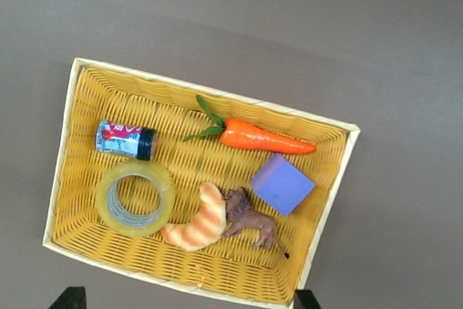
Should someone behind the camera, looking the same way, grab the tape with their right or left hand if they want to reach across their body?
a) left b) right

b

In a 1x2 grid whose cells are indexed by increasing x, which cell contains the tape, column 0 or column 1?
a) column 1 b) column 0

b

